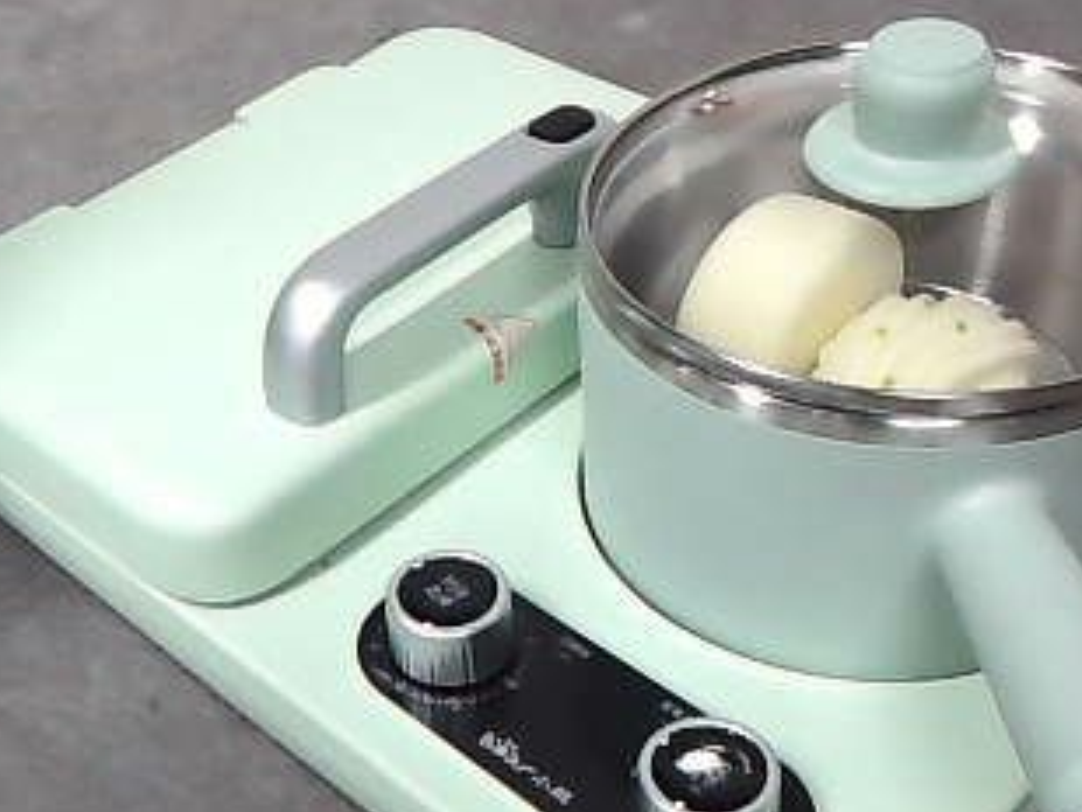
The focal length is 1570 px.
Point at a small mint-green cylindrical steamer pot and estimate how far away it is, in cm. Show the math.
Pixel: (821, 523)
Endpoints: (880, 678), (929, 22)
Span in pixels = √((929 − 880)² + (678 − 22)²) = 658 px
Actual span ≈ 15.6 cm
Depth = focal length × actual span / span in pixels = 1570 × 15.6 / 658 = 37.2 cm
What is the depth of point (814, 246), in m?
0.402
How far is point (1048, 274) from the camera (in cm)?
40.6
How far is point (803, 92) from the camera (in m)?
0.413
